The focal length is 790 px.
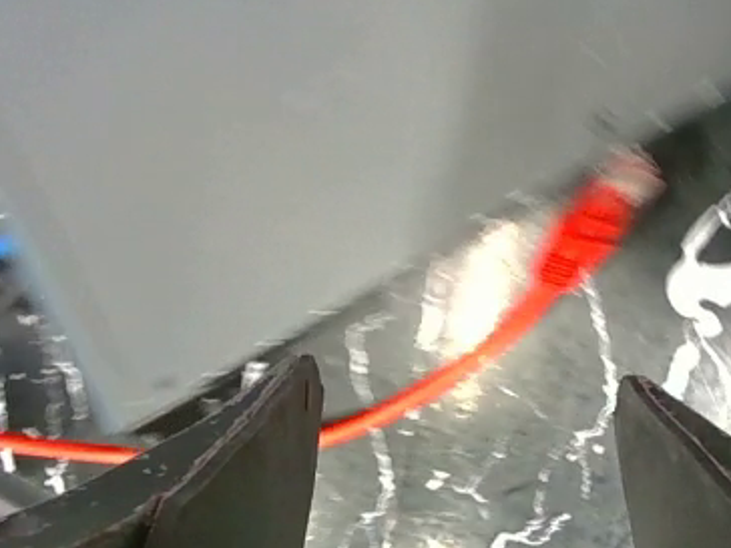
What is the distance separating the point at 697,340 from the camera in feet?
0.656

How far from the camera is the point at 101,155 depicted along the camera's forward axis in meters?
0.238

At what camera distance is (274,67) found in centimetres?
19.9

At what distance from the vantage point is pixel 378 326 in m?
0.254

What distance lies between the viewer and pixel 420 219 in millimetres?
187

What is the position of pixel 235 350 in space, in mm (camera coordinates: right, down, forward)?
(-36, 22, 228)

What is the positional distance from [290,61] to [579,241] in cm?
8.3

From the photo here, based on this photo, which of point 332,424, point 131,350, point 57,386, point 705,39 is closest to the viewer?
point 705,39

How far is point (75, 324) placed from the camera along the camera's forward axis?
0.861 feet

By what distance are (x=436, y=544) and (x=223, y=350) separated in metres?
0.100

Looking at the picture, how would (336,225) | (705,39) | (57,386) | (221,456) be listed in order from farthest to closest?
(57,386)
(336,225)
(705,39)
(221,456)

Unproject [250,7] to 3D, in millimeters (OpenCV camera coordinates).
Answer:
(-28, -65, 199)

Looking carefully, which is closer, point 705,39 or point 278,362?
point 705,39

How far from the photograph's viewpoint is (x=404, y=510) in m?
0.266

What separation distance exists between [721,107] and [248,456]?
0.476 feet

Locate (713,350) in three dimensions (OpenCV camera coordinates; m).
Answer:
(0.092, 0.020, 0.199)

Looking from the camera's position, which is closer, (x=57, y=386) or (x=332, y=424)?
(x=332, y=424)

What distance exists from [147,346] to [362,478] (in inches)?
3.32

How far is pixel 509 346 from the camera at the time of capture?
0.231 meters

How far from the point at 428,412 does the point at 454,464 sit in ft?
0.062

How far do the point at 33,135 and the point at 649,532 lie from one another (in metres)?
0.213

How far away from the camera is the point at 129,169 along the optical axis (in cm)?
23.4

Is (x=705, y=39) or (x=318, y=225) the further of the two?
(x=318, y=225)
